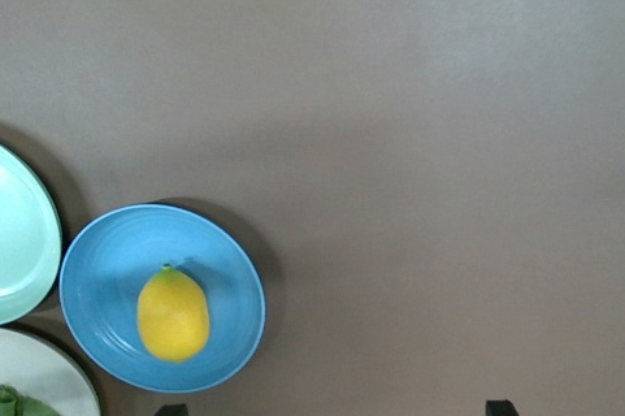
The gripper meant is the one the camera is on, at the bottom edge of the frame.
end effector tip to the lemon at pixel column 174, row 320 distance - 32.6 cm.
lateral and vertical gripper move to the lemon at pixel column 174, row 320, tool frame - 16.2 cm left and 5.7 cm down.
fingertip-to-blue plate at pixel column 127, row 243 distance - 38.9 cm.
